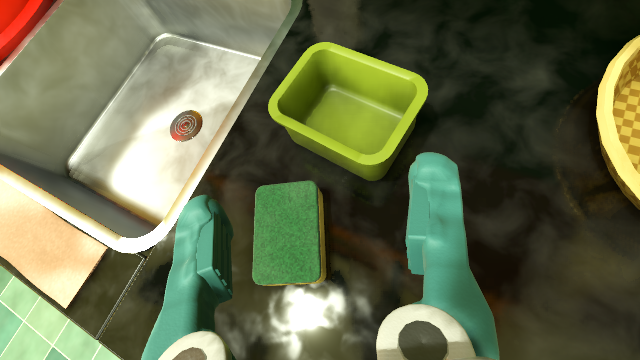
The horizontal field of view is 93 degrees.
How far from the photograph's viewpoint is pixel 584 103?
0.946 ft

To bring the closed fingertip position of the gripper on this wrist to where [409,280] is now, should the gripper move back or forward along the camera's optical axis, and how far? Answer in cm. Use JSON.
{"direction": "forward", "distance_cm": 14.2}

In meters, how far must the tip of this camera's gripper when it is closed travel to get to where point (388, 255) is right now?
0.177

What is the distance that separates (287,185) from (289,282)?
8.6 cm

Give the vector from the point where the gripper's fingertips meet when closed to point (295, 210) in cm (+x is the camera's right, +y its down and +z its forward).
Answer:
(-2.0, 2.1, 15.1)

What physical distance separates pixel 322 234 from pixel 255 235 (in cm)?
6.1

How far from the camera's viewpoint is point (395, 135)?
0.819 feet

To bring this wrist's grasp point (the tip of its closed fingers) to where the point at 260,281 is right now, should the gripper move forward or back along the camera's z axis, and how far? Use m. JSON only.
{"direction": "forward", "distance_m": 0.135}

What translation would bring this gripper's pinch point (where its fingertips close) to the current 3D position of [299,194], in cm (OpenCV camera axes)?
(-1.7, 0.7, 15.6)

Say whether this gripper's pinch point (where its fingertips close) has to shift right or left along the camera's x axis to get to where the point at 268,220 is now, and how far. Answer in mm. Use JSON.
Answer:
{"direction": "left", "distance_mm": 45}

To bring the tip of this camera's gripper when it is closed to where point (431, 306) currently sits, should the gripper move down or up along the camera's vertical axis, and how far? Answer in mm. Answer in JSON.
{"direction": "down", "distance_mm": 20}

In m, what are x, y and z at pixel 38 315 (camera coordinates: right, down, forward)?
(-1.182, 0.569, 1.280)

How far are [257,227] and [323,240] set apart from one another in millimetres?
61

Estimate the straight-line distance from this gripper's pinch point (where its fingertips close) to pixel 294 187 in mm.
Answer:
161

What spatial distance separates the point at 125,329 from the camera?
0.985ft

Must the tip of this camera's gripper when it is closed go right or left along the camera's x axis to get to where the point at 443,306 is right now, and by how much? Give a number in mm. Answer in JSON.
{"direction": "right", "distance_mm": 29}

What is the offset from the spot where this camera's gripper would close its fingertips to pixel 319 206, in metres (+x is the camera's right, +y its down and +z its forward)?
(0.001, 0.018, 0.159)

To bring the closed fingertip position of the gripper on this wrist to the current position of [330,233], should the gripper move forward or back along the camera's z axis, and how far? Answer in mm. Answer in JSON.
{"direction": "forward", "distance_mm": 170}

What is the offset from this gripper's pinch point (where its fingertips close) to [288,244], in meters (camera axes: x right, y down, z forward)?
(-0.025, 0.050, 0.142)

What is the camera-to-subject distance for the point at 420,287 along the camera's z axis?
0.261 metres
